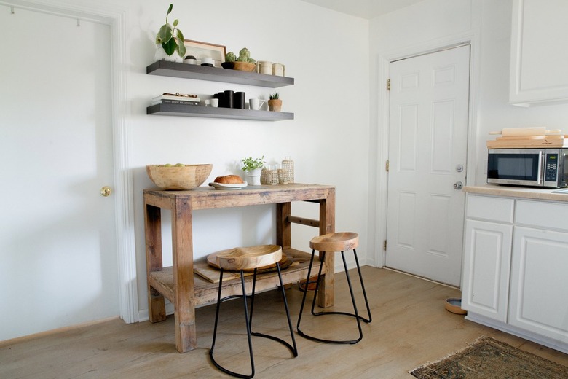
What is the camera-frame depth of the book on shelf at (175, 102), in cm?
262.3
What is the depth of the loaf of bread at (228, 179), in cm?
263.7
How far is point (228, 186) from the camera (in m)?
2.594
